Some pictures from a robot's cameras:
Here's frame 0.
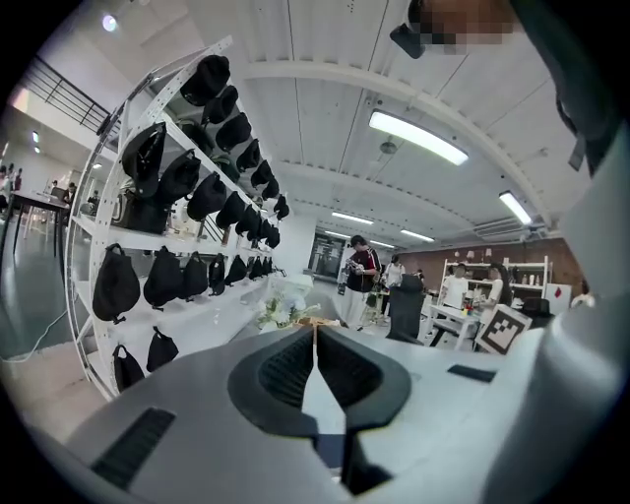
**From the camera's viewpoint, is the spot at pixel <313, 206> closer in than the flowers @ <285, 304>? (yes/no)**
no

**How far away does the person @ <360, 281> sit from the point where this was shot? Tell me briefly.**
218 cm, roughly.

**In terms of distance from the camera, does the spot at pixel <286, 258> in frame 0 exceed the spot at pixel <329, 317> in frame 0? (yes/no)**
yes

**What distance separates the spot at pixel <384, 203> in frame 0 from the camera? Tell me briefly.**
Depth: 350 cm.

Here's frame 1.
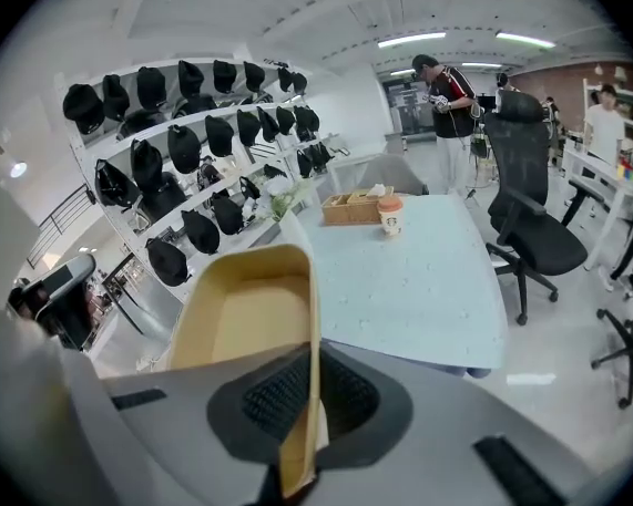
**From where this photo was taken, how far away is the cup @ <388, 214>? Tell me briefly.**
Estimated at 51 cm.

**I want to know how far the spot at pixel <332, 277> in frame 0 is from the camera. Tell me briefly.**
513 cm.

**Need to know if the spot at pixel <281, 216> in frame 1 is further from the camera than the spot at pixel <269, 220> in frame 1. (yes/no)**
no

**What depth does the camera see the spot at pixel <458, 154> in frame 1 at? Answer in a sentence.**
It's about 129 cm away.

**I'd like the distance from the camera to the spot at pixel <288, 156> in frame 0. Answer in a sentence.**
The camera is 263 cm from the spot at pixel <288, 156> in frame 0.

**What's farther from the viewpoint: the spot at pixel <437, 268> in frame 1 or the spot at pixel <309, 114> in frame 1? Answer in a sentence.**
My answer is the spot at pixel <309, 114> in frame 1.

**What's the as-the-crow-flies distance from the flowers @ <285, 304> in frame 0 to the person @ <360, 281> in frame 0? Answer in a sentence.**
They're about 189 cm apart.

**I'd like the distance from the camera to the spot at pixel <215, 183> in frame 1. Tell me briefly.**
About 85 cm.

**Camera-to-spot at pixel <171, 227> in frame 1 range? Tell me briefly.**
68 cm or so.

